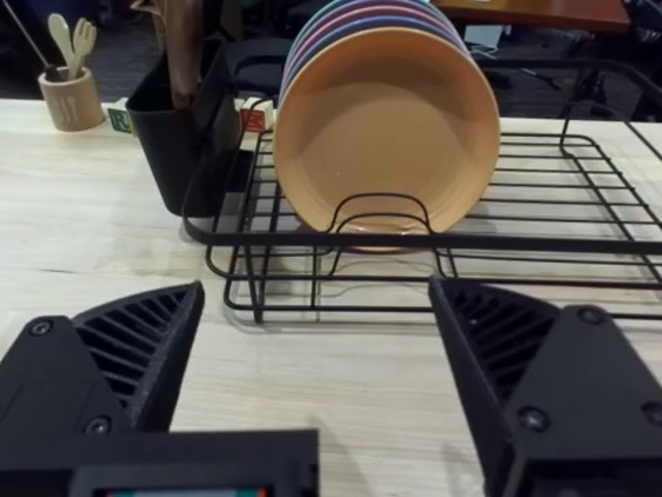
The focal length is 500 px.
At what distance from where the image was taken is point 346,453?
303 mm

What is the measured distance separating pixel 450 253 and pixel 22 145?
0.49 meters

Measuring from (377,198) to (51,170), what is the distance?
0.36 m

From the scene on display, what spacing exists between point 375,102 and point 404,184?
0.232 ft

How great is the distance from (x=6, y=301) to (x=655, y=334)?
493mm

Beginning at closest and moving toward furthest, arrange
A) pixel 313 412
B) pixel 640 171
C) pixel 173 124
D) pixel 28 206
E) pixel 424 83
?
pixel 313 412
pixel 173 124
pixel 424 83
pixel 28 206
pixel 640 171

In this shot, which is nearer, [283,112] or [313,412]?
[313,412]

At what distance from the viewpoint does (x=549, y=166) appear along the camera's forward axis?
562 millimetres

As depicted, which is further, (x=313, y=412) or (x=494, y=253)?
(x=494, y=253)

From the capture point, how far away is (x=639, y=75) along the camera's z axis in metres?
0.52

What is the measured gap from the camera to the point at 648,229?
476 mm

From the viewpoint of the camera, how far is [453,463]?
30.1 centimetres

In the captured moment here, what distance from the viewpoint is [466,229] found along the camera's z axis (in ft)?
1.55

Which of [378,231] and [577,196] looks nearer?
[378,231]

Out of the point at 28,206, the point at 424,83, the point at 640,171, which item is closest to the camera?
the point at 424,83

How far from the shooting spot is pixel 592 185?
52.7 cm

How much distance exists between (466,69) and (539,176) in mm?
217

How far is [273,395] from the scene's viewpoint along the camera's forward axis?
0.33 metres

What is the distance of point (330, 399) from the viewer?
330 millimetres

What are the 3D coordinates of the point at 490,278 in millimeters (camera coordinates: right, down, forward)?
(130, 24, 419)

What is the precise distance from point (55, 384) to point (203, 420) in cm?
20.8

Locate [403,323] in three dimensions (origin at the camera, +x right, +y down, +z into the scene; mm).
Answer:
(54, 56, 381)

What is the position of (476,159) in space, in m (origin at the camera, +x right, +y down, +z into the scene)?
(0.117, -0.072, 0.411)
